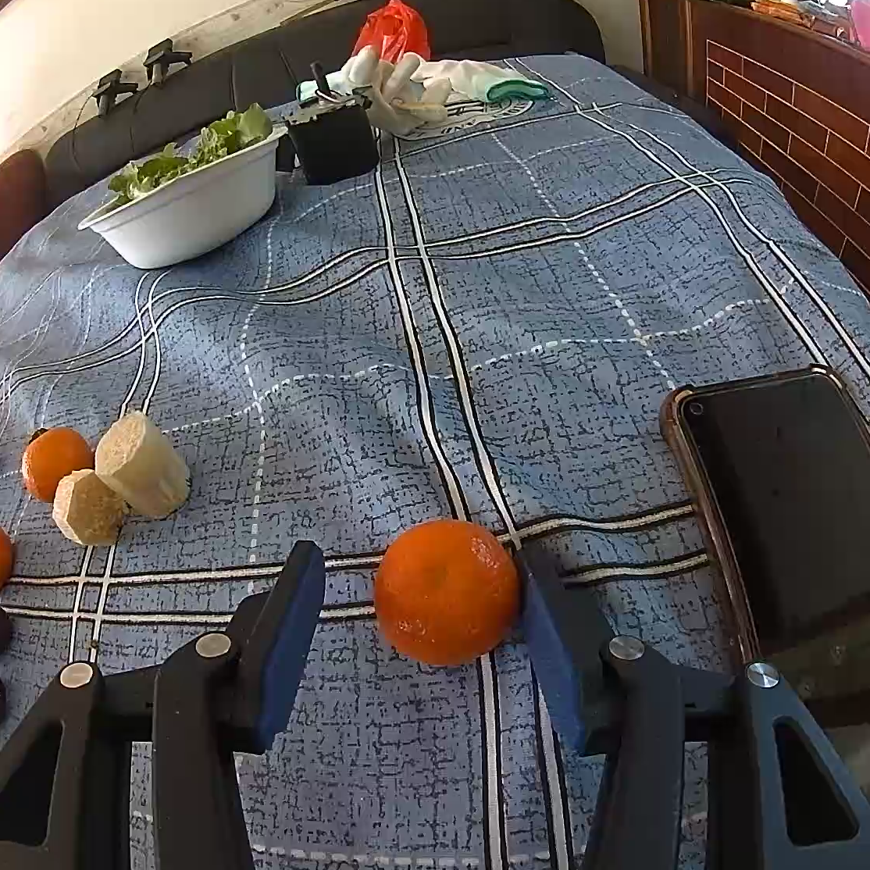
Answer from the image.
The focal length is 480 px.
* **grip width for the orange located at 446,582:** 3.4 centimetres
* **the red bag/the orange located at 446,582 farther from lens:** the red bag
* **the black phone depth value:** 9.7 centimetres
